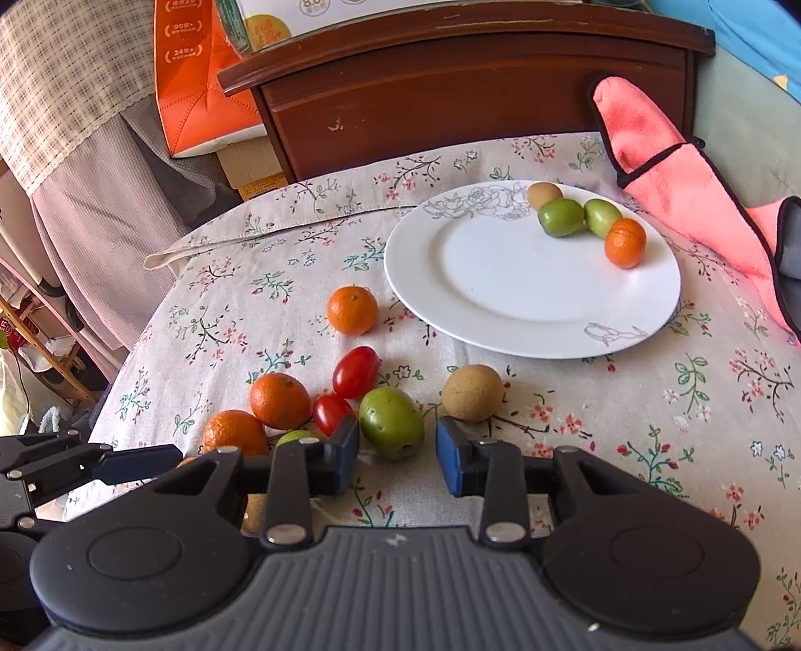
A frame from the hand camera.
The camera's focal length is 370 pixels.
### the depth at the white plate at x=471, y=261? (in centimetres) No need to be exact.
25 centimetres

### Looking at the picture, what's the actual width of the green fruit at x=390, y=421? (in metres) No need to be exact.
0.03 metres

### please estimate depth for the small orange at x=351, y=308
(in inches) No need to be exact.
8 inches

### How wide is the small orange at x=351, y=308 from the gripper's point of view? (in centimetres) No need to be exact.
3 centimetres

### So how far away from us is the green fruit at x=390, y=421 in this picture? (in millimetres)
156 millimetres

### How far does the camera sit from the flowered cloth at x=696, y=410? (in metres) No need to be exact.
0.14 metres

